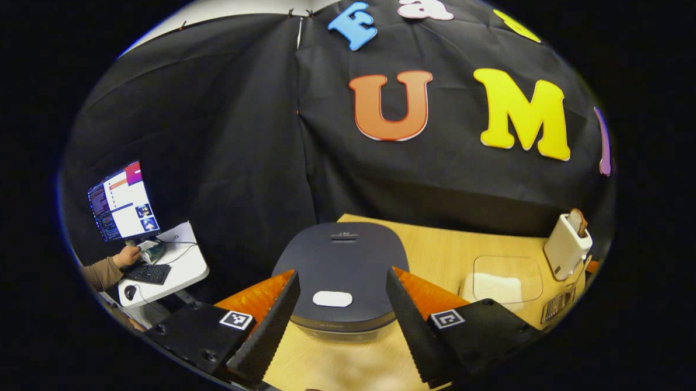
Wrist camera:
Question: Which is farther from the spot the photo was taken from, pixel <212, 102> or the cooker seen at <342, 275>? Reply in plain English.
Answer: My answer is pixel <212, 102>.

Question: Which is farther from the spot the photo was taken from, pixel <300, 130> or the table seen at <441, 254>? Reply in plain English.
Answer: My answer is pixel <300, 130>.

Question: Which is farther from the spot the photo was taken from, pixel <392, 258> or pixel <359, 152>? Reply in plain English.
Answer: My answer is pixel <359, 152>.

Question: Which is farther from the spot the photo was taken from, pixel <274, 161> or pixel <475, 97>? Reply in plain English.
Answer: My answer is pixel <274, 161>.

